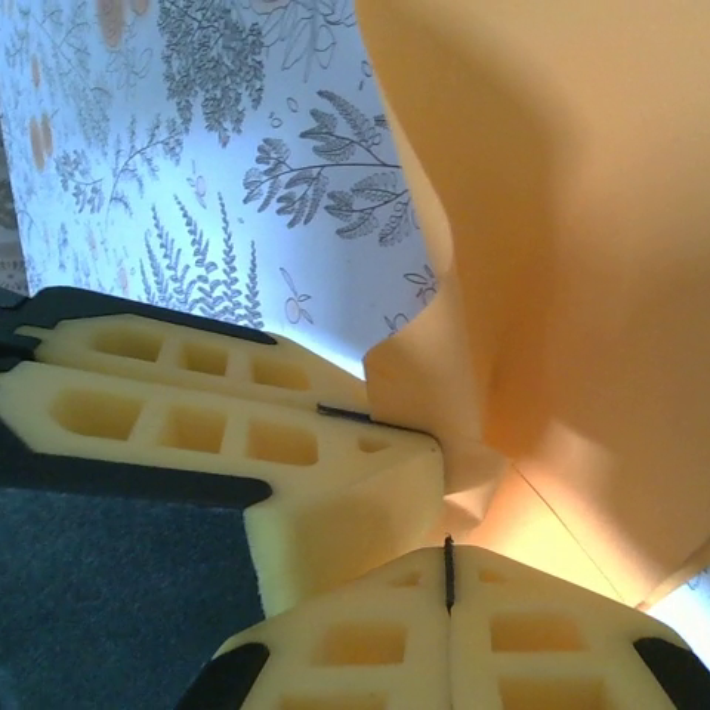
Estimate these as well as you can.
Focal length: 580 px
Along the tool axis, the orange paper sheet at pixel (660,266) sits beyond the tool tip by 0.013 meters.
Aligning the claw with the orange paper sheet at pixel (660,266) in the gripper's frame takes 0.031 meters right and 0.047 meters up.
